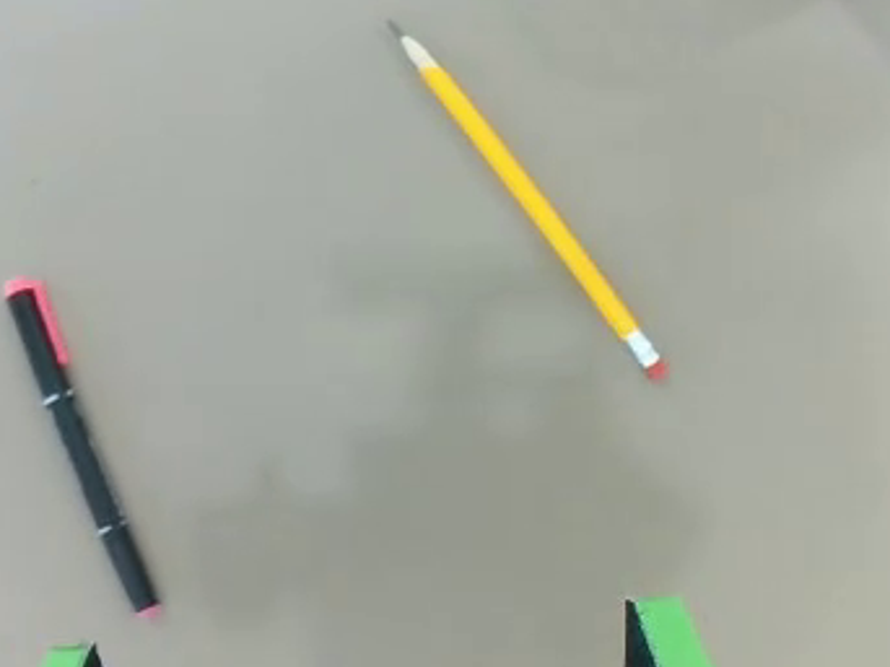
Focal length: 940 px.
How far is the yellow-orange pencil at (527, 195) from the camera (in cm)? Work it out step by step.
Actual span ≈ 15.5 cm
Endpoints: (403, 31), (663, 375)
Span in pixels = √((663 − 403)² + (375 − 31)²) = 431 px
Distance = focal length × actual span / span in pixels = 940 × 15.5 / 431 = 33.8 cm
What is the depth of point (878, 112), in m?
0.31
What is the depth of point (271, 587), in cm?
33.8
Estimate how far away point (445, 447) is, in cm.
33.1
